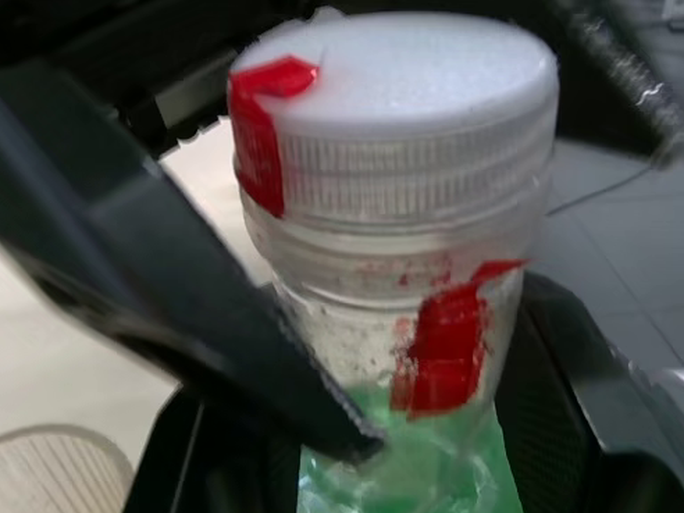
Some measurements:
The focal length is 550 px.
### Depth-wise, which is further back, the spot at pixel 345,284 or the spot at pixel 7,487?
The spot at pixel 7,487

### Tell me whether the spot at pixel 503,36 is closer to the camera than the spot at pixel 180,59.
Yep

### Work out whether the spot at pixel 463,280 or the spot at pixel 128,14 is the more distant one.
The spot at pixel 128,14

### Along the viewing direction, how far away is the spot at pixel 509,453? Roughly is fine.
Roughly 0.08 meters

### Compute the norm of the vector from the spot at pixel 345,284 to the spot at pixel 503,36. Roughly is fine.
Roughly 0.03 meters

